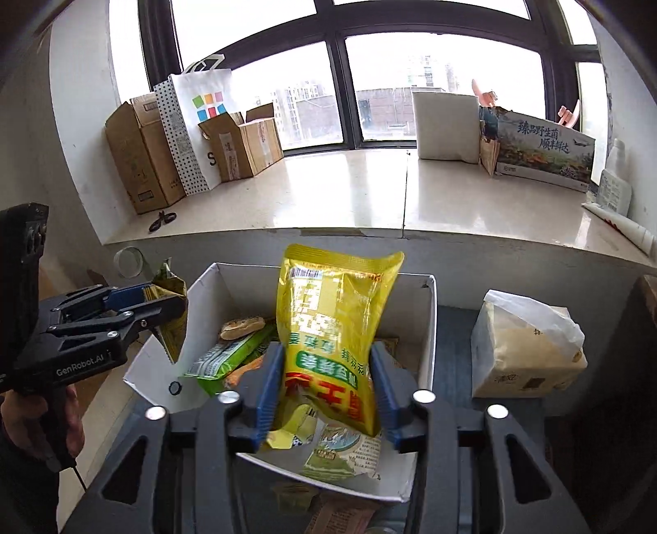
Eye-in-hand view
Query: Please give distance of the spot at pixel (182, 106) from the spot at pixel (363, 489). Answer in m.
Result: 0.883
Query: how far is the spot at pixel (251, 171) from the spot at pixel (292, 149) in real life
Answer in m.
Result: 0.255
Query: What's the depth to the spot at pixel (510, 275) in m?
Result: 0.279
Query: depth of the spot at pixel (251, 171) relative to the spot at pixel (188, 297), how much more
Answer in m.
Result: 0.360
